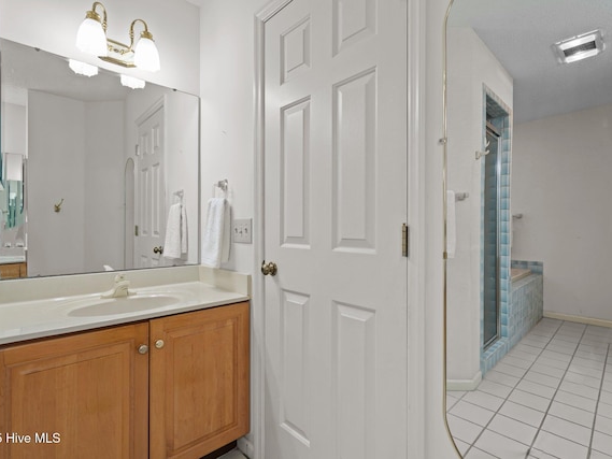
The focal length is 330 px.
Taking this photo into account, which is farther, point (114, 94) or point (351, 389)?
point (114, 94)

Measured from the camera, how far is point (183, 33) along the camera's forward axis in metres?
2.02

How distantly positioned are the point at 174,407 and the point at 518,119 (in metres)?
1.59

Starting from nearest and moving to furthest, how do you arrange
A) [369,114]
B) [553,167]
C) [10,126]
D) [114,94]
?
1. [553,167]
2. [369,114]
3. [10,126]
4. [114,94]

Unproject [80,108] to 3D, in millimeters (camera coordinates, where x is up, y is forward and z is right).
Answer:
(616, 1678, -1145)

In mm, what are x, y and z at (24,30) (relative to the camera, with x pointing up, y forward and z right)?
(907, 1508, -1284)

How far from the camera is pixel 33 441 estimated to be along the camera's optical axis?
3.49ft

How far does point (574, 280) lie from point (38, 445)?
5.36 ft

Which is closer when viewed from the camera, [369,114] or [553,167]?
[553,167]

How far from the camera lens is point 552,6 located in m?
0.75

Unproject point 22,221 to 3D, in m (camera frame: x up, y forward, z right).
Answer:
(0.03, 1.52, -1.30)

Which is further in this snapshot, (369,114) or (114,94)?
(114,94)

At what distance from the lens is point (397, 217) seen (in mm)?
1013

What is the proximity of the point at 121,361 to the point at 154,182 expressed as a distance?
40.4 inches

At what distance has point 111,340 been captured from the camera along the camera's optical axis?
1213mm

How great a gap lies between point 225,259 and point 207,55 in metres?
1.25

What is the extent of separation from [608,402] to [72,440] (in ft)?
5.08

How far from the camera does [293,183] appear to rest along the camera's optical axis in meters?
1.42

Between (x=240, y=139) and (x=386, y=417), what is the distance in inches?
54.6

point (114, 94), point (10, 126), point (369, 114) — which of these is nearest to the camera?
point (369, 114)

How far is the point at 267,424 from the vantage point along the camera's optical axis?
1.54 metres

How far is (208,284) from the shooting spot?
6.43 feet

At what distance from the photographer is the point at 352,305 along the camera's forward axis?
1.16 metres
